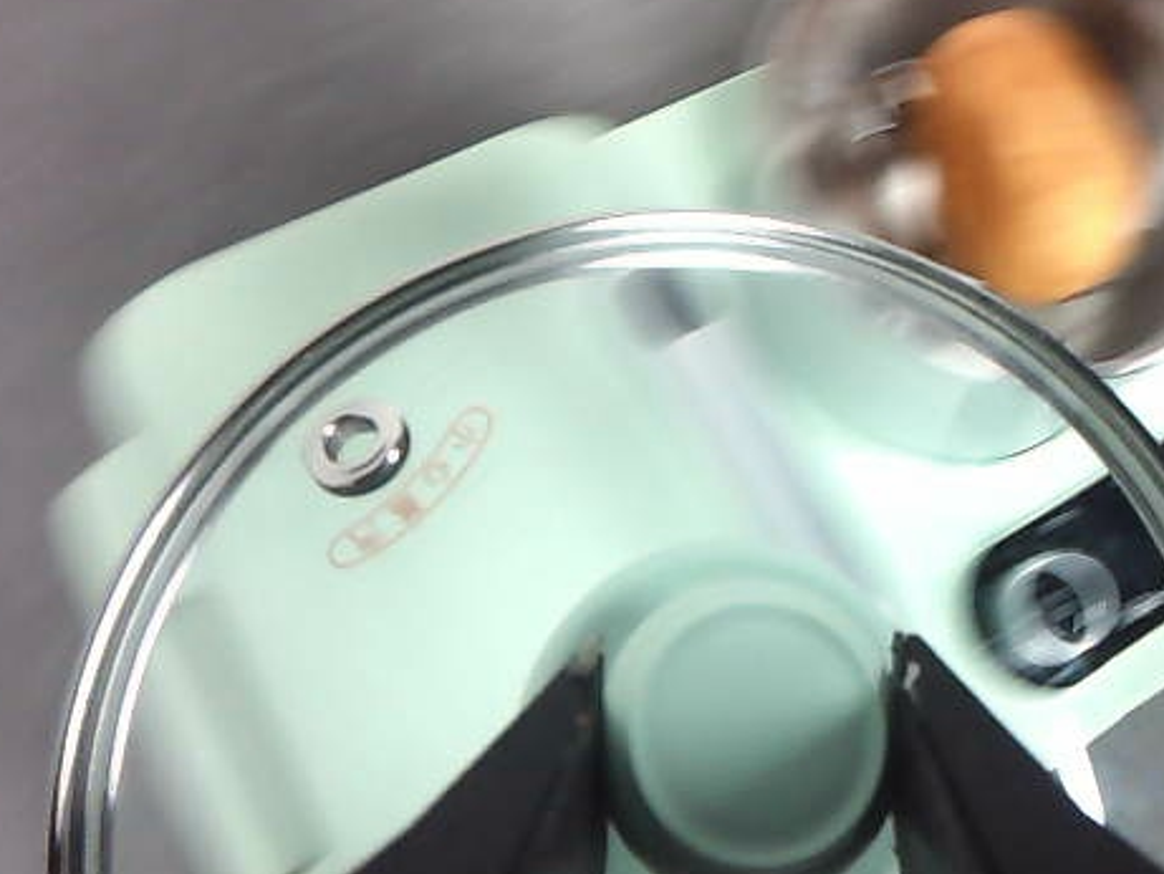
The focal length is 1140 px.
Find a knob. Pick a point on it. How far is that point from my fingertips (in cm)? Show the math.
Where the fingertips would meet: pixel (757, 683), depth ~ 12.3 cm
Knob: pixel (1051, 610), depth ~ 35.6 cm
Ahead = object depth - fingertip depth = 35.6 - 12.3 = 23.3 cm
Right of the fingertips ~ 9.3 cm
Down from the fingertips ~ 3.3 cm
Distance = sqrt(ahead**2 + right**2 + down**2) = sqrt(23.3**2 + 9.3**2 + 3.3**2) = 25.3 cm
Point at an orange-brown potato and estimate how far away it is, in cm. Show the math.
Location: (1023, 122)
Edges: (990, 16), (1074, 294)
Apparent size = sqrt((1074 - 990)**2 + (294 - 16)**2) = 290 px
True size ~ 8.9 cm
Distance from the camera = focal length * true size / apparent size = 1140 * 8.9 / 290 = 35.0 cm
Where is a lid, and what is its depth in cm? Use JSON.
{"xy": [574, 443], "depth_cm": 33.5}
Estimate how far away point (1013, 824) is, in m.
0.084
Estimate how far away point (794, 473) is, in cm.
30.5
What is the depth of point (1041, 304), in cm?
35.6
